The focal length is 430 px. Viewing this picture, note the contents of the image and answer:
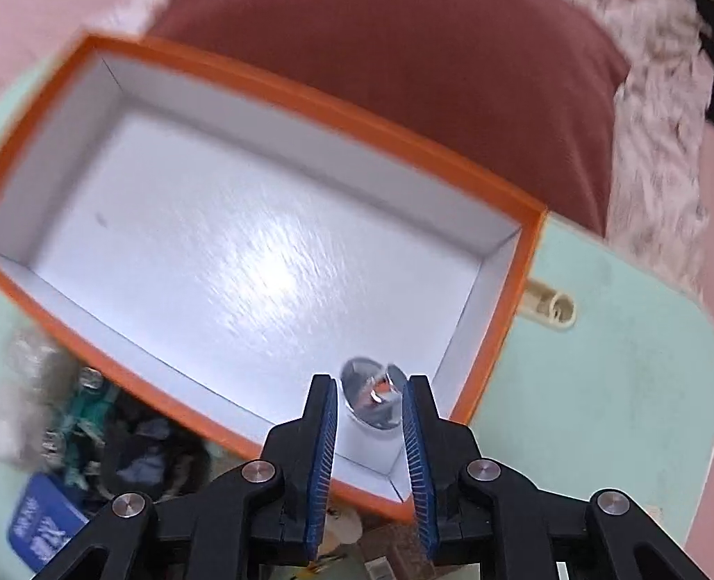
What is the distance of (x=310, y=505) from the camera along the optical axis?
70 millimetres

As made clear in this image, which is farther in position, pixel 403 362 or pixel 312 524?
pixel 403 362

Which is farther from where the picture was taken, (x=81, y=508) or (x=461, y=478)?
(x=81, y=508)

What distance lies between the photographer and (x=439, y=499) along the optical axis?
7.1 cm

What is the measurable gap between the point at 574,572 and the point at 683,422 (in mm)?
250

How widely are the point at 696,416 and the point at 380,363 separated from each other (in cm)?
24.4

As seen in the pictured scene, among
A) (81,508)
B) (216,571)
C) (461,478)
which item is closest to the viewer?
(216,571)

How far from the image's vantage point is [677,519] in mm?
196

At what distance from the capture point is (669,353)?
0.756 feet

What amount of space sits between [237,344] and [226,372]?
13 millimetres

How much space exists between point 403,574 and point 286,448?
0.490 ft

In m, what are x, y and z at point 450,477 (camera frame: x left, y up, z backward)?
(-0.018, -0.036, -0.075)

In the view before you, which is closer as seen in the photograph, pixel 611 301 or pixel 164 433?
pixel 164 433

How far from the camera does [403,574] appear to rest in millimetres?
179

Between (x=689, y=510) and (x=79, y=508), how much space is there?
373 millimetres

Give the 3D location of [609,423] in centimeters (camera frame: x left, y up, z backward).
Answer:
(-15.2, -8.1, -21.7)

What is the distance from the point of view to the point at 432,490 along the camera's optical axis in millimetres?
73

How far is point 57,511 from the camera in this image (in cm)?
15.9

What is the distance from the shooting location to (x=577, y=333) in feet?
0.734

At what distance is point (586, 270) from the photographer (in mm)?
230

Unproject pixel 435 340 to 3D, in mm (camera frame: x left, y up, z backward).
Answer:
(-35, -23, -189)

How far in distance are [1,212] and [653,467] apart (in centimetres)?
40.4

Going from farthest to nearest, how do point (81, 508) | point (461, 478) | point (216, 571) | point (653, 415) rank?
point (653, 415), point (81, 508), point (461, 478), point (216, 571)
